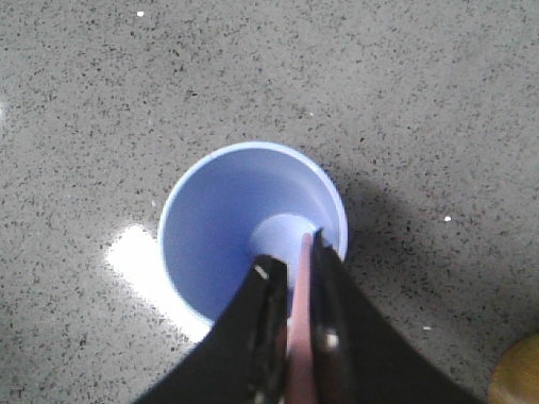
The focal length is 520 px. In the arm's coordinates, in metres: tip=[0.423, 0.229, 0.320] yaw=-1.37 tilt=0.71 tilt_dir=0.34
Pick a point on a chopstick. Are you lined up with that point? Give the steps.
Chopstick: pixel (301, 305)
Going straight down, the gripper lands at: (341, 318)
Offset right in the picture ≈ 0.001 m
Offset up in the picture ≈ -0.003 m
Picture right, in the arm's axes = (cos(yaw), sin(yaw)) = (cos(-1.37), sin(-1.37)) = (0.199, -0.980)
Picture up, in the arm's axes = (-sin(yaw), cos(yaw)) = (0.980, 0.199)
Move = offset right × picture right + offset up × picture up = 0.001 × (0.199, -0.980) + (-0.003) × (0.980, 0.199) = (-0.003, -0.002) m
New position = tip + move = (0.423, 0.229) + (-0.003, -0.002) = (0.420, 0.227) m
Distance to move = √((-0.003)² + (-0.002)²) = 0.004 m
Lined up (within 0.02 m)? 0.004 < 0.02, so yes
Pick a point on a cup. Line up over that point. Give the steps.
Cup: pixel (226, 226)
Going straight down, the gripper lands at: (341, 318)
Offset right in the picture ≈ -0.056 m
Offset up in the picture ≈ 0.045 m
Picture right, in the arm's axes = (cos(yaw), sin(yaw)) = (cos(-1.37), sin(-1.37)) = (0.199, -0.980)
Picture up, in the arm's axes = (-sin(yaw), cos(yaw)) = (0.980, 0.199)
Move = offset right × picture right + offset up × picture up = -0.056 × (0.199, -0.980) + 0.045 × (0.980, 0.199) = (0.033, 0.064) m
New position = tip + move = (0.423, 0.229) + (0.033, 0.064) = (0.456, 0.293) m
Distance to move = √(0.033² + 0.064²) = 0.072 m
Lined up already (within 0.02 m)? 0.072 ≥ 0.02, so no
